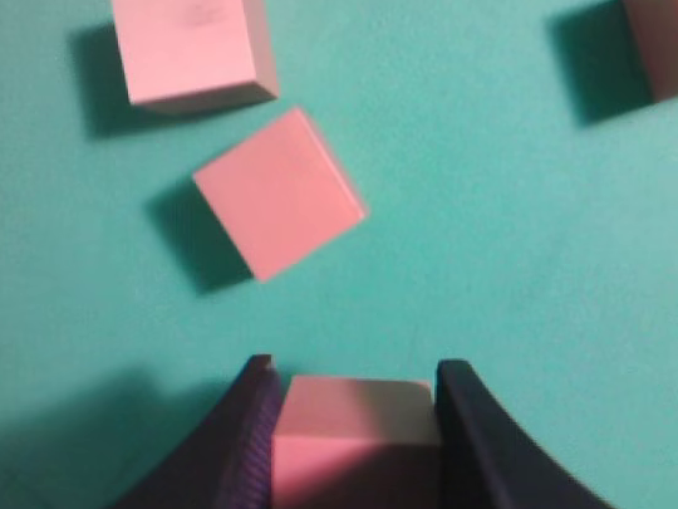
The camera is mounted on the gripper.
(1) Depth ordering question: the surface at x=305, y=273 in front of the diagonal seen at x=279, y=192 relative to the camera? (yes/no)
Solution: No.
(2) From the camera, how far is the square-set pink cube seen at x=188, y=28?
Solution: About 14.0 centimeters.
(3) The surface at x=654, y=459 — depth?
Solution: Approximately 17.2 centimeters.
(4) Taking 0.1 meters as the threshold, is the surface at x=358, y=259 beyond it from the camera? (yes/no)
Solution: Yes.
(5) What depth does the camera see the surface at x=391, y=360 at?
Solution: It's 17.6 centimeters away.
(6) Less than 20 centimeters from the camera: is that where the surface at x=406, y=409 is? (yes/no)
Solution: Yes.
